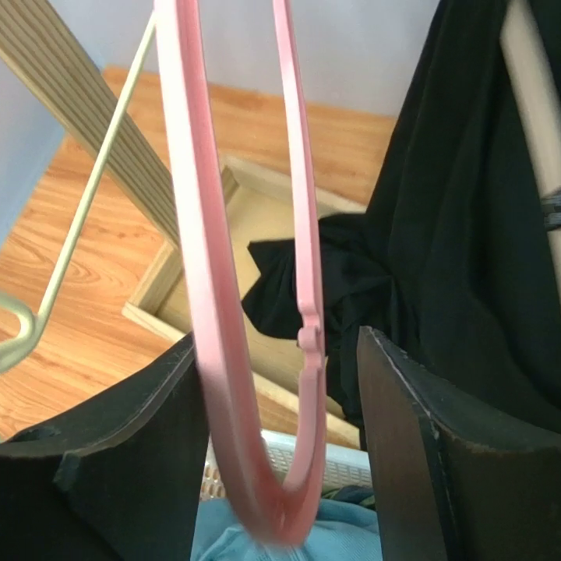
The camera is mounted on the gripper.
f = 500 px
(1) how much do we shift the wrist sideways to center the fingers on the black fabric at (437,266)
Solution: right: 10.9 centimetres
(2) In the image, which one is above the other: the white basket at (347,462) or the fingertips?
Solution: the fingertips
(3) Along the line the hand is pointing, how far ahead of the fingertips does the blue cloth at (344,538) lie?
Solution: ~0.9 centimetres
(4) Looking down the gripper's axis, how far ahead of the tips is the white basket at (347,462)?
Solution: ~7.2 centimetres
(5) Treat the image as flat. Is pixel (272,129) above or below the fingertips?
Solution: above
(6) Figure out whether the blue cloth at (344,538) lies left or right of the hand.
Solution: right
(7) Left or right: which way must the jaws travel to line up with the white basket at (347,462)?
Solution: right
